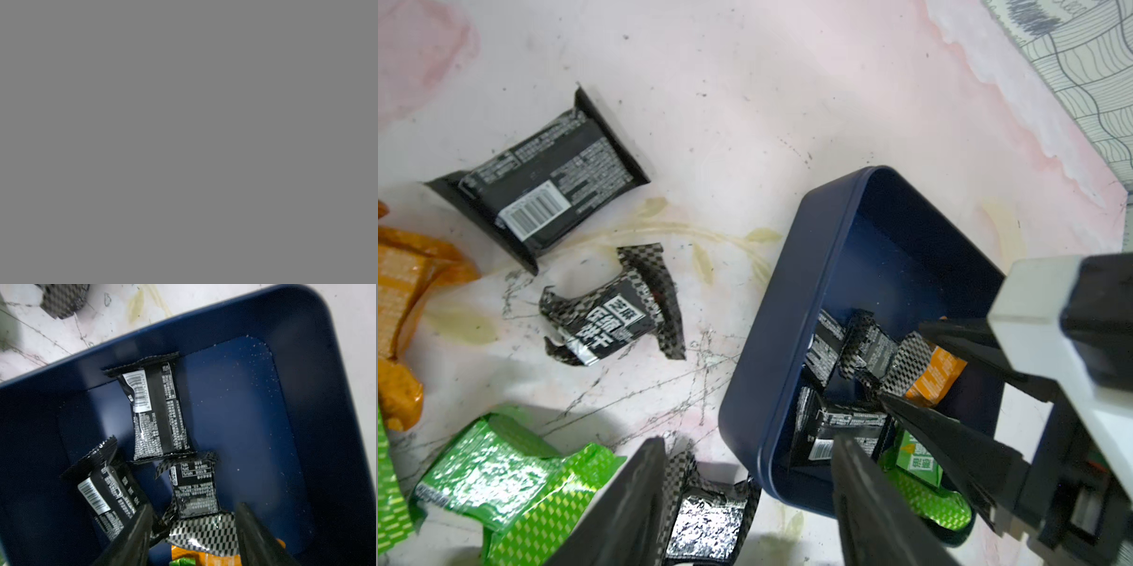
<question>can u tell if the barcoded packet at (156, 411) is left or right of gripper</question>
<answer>left</answer>
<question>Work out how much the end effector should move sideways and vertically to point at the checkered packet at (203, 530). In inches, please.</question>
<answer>0.3 to the right and 1.3 down</answer>
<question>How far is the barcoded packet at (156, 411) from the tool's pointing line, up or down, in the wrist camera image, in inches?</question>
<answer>1.7 up</answer>
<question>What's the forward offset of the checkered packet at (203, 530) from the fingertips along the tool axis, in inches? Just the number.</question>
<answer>0.4</answer>
